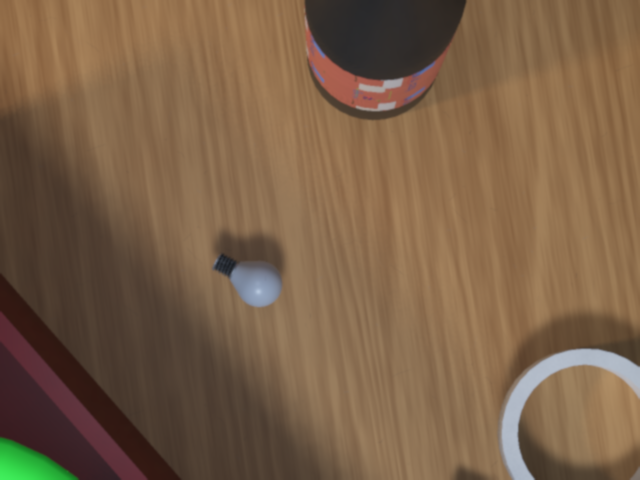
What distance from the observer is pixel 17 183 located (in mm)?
1016

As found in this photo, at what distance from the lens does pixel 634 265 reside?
1014mm

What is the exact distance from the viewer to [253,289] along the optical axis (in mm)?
988

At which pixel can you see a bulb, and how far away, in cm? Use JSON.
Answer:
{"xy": [251, 279], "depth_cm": 98.8}

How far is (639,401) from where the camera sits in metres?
1.01

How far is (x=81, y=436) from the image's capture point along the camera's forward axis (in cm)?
100.5

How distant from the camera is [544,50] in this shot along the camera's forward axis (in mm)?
1021

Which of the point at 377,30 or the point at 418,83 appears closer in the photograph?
the point at 377,30

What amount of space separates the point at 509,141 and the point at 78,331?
26.5 cm

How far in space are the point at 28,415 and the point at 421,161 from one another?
0.26 metres

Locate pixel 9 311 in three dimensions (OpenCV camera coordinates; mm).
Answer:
(-159, 37, 920)

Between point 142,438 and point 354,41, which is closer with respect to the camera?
point 354,41

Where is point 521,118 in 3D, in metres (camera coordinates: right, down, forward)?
(0.114, -0.069, 1.019)

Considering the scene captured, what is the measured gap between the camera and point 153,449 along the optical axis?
100.0 cm

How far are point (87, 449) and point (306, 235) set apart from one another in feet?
0.56

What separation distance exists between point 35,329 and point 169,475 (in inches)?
4.23

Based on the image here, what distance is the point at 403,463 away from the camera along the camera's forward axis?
1007 mm
